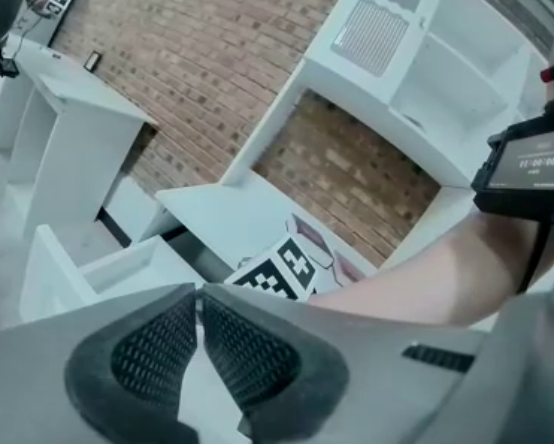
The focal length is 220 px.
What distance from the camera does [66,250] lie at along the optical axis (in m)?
0.789

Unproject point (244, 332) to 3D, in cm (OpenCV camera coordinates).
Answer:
(-1.1, 4.4, 8.9)

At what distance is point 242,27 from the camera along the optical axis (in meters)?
0.870

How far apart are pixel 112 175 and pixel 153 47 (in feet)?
2.680

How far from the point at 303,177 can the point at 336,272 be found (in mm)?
440

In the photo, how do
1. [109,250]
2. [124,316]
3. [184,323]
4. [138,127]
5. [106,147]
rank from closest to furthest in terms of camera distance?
[124,316] < [184,323] < [106,147] < [138,127] < [109,250]

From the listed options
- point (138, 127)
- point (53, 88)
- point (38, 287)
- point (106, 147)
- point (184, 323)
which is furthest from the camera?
point (138, 127)

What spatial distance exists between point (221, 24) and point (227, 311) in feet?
4.318

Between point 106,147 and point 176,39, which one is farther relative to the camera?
point 176,39

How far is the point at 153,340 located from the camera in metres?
0.074

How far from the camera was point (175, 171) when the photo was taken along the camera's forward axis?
1.070m

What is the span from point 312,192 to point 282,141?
260 millimetres

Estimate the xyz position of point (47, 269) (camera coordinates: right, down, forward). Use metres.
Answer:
(-0.246, 0.071, 0.170)

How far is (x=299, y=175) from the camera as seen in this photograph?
3.330 feet

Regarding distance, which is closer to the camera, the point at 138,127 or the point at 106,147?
the point at 106,147

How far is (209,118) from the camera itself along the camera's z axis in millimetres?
993

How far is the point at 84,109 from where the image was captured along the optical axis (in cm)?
55.3

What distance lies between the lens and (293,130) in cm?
97.2

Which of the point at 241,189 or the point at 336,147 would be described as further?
the point at 336,147

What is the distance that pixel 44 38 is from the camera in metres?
0.782

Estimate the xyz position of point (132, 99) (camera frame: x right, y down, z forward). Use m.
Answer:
(-0.814, -0.711, 0.993)

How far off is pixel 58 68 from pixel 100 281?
1.162m

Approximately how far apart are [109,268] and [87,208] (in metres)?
0.921
